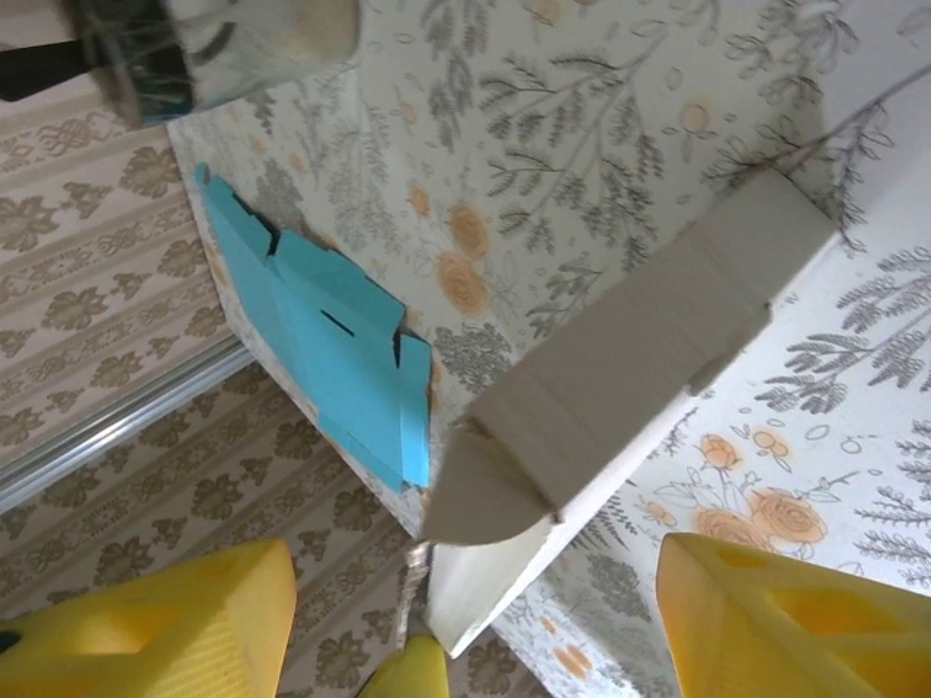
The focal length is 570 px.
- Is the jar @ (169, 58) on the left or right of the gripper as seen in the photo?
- Left
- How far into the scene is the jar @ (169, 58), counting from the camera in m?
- About 0.217 m
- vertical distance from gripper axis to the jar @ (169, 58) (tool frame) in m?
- Up 0.081 m
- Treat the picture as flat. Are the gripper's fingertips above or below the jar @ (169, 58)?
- Below
